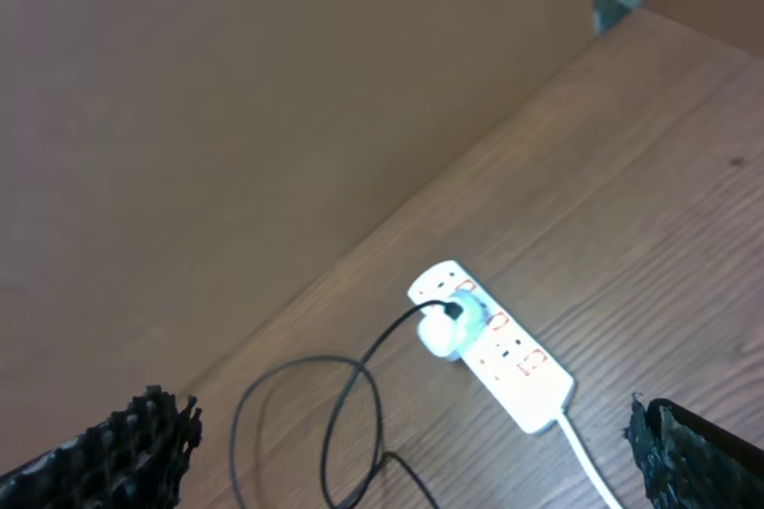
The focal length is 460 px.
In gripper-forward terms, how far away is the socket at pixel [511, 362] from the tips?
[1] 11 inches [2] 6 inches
1
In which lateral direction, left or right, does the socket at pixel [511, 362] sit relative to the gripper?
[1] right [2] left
1
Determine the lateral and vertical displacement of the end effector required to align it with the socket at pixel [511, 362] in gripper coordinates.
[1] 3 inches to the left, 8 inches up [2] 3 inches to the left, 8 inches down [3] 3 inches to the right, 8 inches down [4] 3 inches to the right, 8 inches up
3
